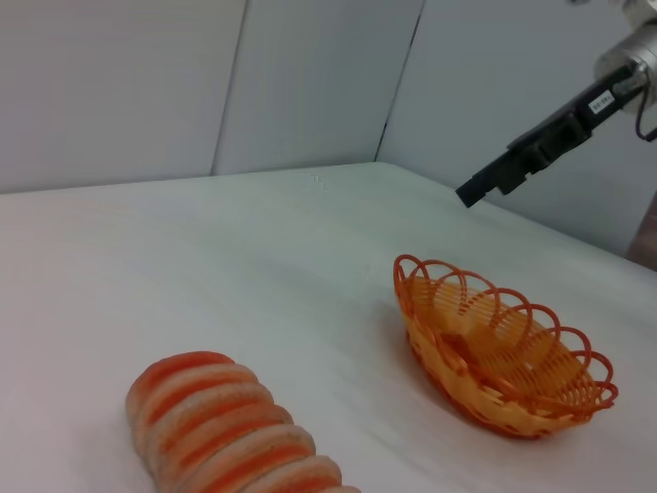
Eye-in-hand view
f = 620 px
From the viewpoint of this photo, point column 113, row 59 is 50.9 cm away.
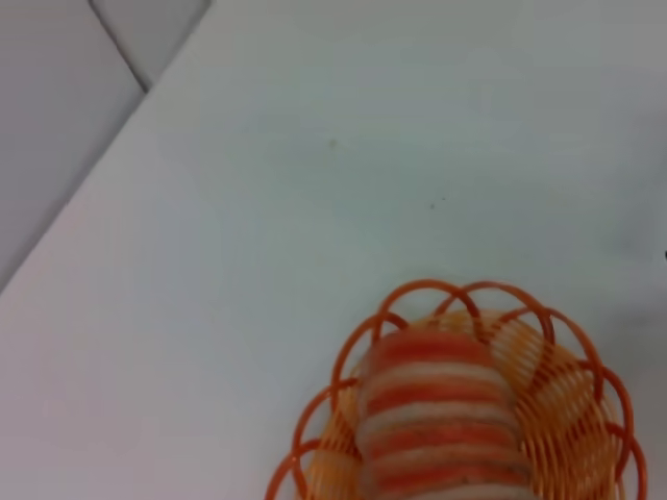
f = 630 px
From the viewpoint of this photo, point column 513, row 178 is 33.6 cm away.
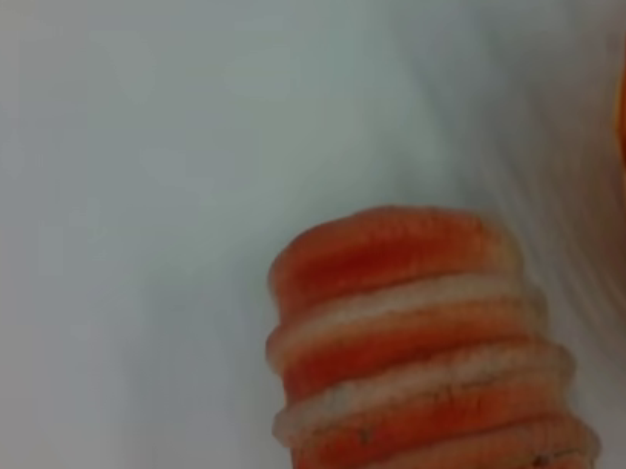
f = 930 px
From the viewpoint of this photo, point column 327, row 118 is 25.4 cm away.
